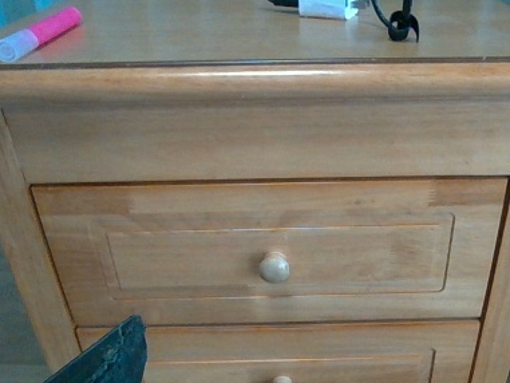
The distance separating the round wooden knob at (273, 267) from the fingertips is 33.5 cm.
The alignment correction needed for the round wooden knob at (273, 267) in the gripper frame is 3.9 cm to the left and 18.7 cm down.
